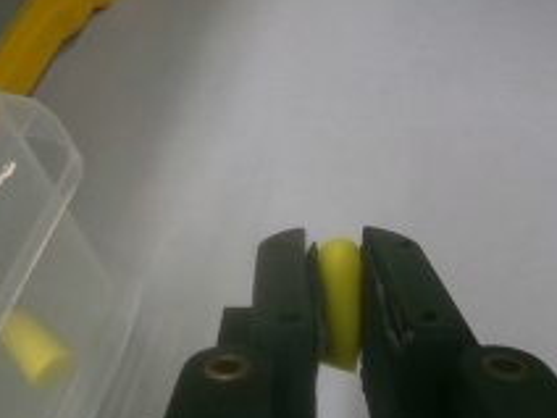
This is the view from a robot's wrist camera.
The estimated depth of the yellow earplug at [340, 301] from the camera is 90 millimeters.
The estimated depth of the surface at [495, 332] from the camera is 185 millimeters.
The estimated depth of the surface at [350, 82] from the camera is 242 millimeters.
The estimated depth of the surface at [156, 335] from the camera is 186 millimeters.
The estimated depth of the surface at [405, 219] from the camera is 208 millimeters.
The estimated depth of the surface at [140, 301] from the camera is 192 millimeters.
